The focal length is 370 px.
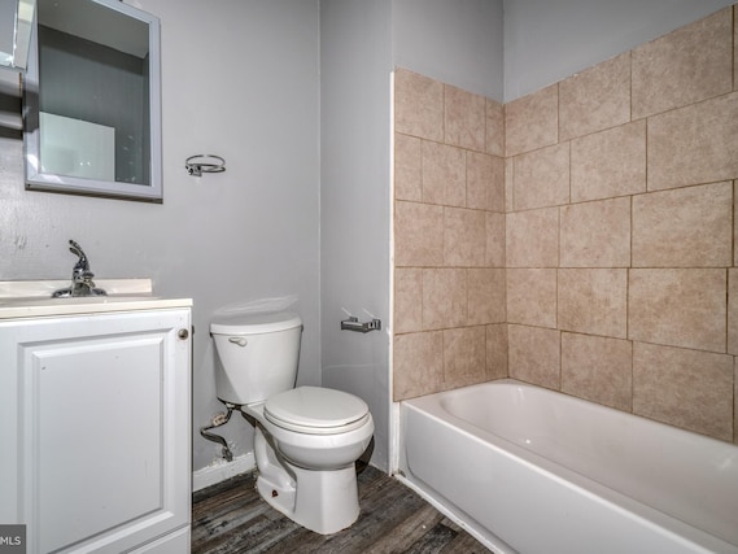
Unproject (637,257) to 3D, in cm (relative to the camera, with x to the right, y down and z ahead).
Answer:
(107, -8, 152)

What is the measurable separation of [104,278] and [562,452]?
2044 millimetres

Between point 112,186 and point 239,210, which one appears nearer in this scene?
point 112,186

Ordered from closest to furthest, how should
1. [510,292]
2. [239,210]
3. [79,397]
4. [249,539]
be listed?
[79,397] < [249,539] < [239,210] < [510,292]

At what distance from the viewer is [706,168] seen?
134 centimetres

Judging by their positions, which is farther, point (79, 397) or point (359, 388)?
point (359, 388)

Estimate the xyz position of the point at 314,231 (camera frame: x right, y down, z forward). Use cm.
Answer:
(-30, -25, 199)

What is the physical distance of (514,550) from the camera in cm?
122

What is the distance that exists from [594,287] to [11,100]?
2.34 metres

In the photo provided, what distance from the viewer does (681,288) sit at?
4.62ft

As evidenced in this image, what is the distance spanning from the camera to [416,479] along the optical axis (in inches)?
62.9

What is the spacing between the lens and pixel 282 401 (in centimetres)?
143

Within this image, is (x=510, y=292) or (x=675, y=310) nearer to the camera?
(x=675, y=310)

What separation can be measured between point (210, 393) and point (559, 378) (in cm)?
164

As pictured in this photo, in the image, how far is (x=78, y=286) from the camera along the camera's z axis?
1.26 m

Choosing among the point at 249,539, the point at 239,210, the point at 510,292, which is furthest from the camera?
the point at 510,292

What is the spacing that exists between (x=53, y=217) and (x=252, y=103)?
973mm

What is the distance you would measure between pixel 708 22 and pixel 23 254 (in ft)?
8.23

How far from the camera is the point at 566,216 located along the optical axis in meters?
1.76

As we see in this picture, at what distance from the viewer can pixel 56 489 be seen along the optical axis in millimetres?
926

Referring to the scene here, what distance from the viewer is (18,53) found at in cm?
89

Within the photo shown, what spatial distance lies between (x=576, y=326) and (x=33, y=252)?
2.21 meters

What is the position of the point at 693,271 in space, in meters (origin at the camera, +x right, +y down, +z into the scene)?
(1.16, -0.02, 1.38)
